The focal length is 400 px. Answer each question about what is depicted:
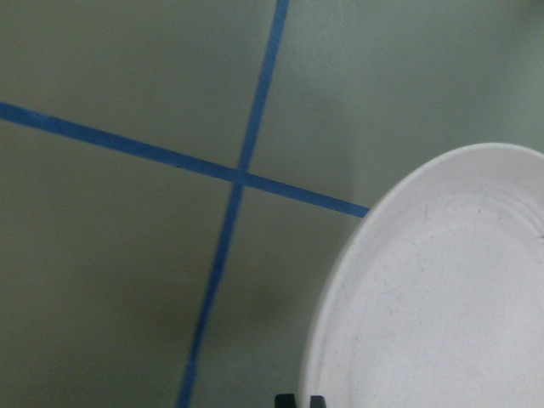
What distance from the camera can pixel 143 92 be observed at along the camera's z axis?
0.26 meters

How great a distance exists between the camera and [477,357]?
212 mm

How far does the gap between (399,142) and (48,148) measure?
279mm

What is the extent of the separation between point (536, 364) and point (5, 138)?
328mm

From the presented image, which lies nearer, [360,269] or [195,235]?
[360,269]

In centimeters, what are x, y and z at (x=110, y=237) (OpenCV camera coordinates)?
(-10.3, 2.0, 25.0)

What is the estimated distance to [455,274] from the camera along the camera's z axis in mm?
210

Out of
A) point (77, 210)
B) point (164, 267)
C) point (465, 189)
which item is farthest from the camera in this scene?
point (164, 267)

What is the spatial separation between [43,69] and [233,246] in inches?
6.39

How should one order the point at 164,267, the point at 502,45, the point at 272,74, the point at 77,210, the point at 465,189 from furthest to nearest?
the point at 502,45 > the point at 272,74 > the point at 164,267 > the point at 77,210 > the point at 465,189

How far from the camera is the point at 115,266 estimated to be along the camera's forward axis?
0.829 feet

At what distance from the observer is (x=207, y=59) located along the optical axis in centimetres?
27.5

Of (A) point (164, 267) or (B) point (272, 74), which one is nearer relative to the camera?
(A) point (164, 267)

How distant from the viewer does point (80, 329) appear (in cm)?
24.7

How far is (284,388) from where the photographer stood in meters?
0.32

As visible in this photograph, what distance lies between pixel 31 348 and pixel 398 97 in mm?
339

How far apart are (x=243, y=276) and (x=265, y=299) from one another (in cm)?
2.7

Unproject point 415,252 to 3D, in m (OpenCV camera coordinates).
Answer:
(0.072, 0.023, 0.198)

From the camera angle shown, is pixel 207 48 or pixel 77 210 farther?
pixel 207 48

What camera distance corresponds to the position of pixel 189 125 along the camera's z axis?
10.65 inches

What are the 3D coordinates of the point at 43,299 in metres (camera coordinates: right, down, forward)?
(-0.137, 0.056, 0.237)

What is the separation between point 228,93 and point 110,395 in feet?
0.72

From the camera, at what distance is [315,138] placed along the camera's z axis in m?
0.32
